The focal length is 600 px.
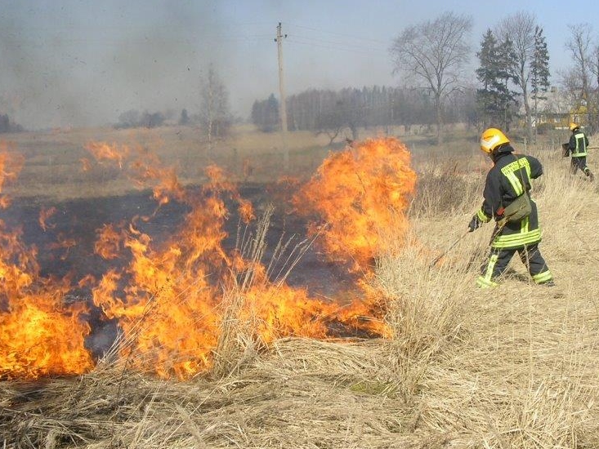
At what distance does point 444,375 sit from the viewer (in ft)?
11.7

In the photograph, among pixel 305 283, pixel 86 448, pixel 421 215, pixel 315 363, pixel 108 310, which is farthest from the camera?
pixel 421 215

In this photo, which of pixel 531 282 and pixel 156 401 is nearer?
pixel 156 401

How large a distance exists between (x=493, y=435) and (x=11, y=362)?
3.01 meters

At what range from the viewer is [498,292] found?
16.5ft

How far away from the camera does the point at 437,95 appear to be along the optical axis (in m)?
19.2

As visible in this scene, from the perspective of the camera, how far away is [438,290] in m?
4.11

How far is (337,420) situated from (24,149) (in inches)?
444

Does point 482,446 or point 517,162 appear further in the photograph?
point 517,162

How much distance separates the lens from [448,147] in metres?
13.8

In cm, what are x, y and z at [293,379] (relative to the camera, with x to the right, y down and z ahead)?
(-3, 94, 363)

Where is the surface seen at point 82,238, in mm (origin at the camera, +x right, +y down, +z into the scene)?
(-3857, 254, 10810)

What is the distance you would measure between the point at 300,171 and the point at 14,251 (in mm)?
7759

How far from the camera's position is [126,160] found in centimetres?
1736

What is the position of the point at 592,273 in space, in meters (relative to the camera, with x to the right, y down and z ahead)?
(3.06, 0.51, 6.14)

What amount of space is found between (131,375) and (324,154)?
11984 millimetres

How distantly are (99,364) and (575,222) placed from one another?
775cm

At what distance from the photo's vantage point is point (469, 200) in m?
10.3

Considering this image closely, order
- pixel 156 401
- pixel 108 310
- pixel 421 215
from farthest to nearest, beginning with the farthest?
pixel 421 215
pixel 108 310
pixel 156 401

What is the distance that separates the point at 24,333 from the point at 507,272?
471 centimetres

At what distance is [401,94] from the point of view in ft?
62.3

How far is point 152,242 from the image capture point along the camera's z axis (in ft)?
31.2

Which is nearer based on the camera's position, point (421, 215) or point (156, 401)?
point (156, 401)
